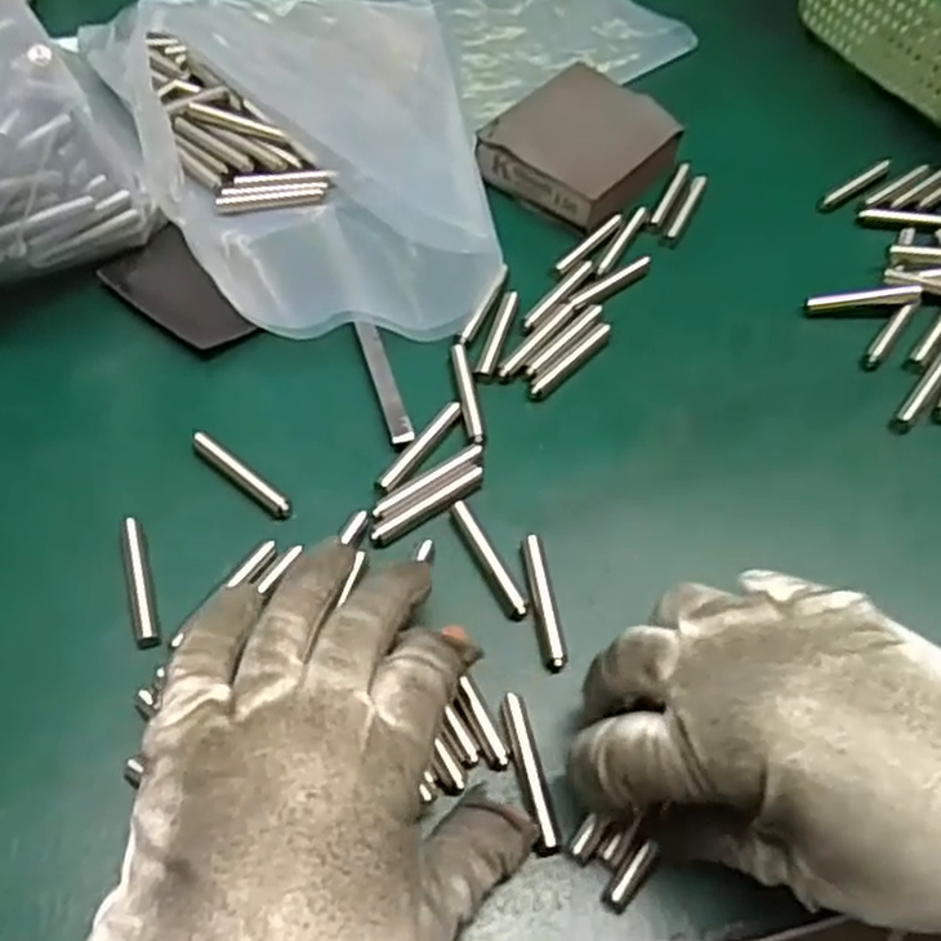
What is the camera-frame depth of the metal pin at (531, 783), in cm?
28.7
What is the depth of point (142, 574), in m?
0.316
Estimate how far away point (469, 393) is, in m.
0.368
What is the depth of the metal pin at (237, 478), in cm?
34.5
